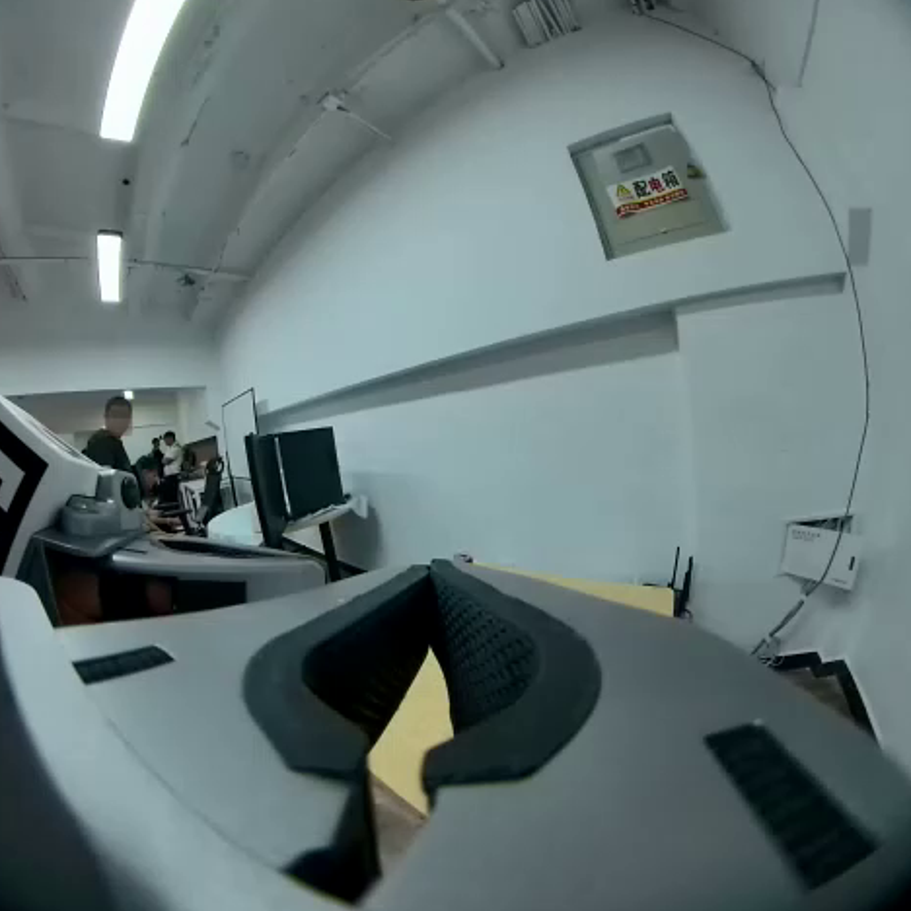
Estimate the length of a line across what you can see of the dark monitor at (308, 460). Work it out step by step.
True span ~ 44.9 cm
Opposite edges: (303, 431), (317, 510)
Span in the image = sqrt((317 - 303)**2 + (510 - 431)**2) = 80 px
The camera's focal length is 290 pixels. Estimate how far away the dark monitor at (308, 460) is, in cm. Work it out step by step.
Depth = focal length * true span / span in the image = 290 * 44.9 / 80 = 162.8 cm
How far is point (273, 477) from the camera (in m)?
1.35
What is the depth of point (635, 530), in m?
1.02
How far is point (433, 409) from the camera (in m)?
1.61
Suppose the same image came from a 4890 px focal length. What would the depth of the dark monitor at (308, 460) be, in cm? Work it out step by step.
Depth = focal length * true span / span in the image = 4890 * 44.9 / 80 = 2744.5 cm
